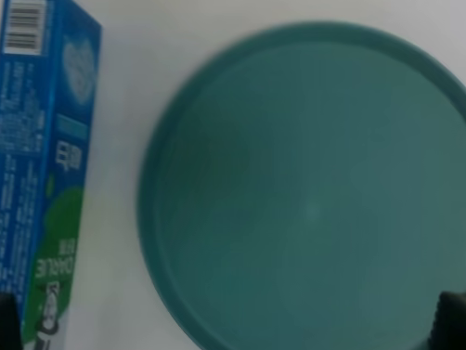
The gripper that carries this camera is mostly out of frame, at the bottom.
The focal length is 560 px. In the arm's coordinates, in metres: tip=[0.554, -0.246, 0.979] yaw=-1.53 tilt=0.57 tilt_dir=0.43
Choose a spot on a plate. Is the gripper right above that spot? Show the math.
Plate: at (314, 213)
Where the gripper would land: (308, 293)
Offset right in the picture: about 0.006 m
Offset up in the picture: about 0.051 m
Picture right, in the arm's axes = (cos(yaw), sin(yaw)) = (cos(-1.53), sin(-1.53)) = (0.041, -0.999)
Picture up, in the arm's axes = (-sin(yaw), cos(yaw)) = (0.999, 0.041)
Move = offset right * picture right + offset up * picture up = 0.006 * (0.041, -0.999) + 0.051 * (0.999, 0.041) = (0.051, -0.004) m
Goal = tip + move = (0.554, -0.246) + (0.051, -0.004) = (0.605, -0.250) m
Distance to move = sqrt(0.051^2 + (-0.004)^2) = 0.051 m
Lined up (within 0.02 m)? 0.051 >= 0.02, so no
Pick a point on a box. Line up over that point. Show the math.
Box: at (31, 171)
Where the gripper would land: (308, 293)
Offset right in the picture: about -0.161 m
Offset up in the picture: about 0.076 m
Picture right, in the arm's axes = (cos(yaw), sin(yaw)) = (cos(-1.53), sin(-1.53)) = (0.041, -0.999)
Picture up, in the arm's axes = (-sin(yaw), cos(yaw)) = (0.999, 0.041)
Move = offset right * picture right + offset up * picture up = -0.161 * (0.041, -0.999) + 0.076 * (0.999, 0.041) = (0.069, 0.164) m
Goal = tip + move = (0.554, -0.246) + (0.069, 0.164) = (0.623, -0.082) m
Distance to move = sqrt(0.069^2 + 0.164^2) = 0.178 m
Lined up to begin with (within 0.02 m)? 0.178 >= 0.02, so no
